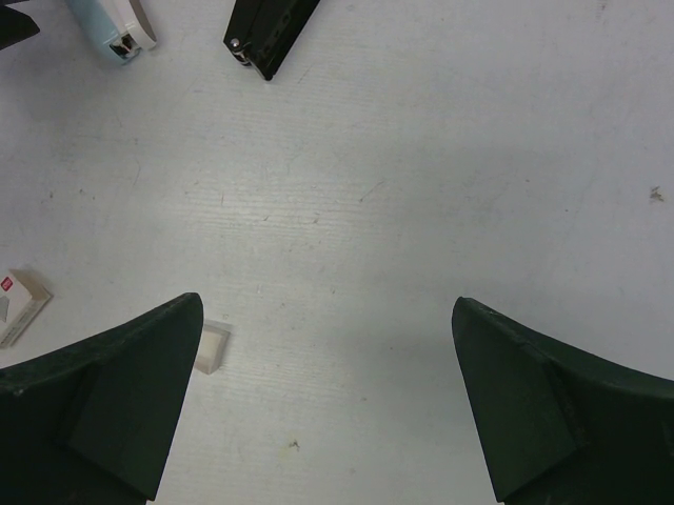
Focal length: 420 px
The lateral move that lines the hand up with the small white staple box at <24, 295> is 21.9 centimeters left.
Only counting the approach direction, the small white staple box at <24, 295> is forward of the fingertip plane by 8.3 centimeters.
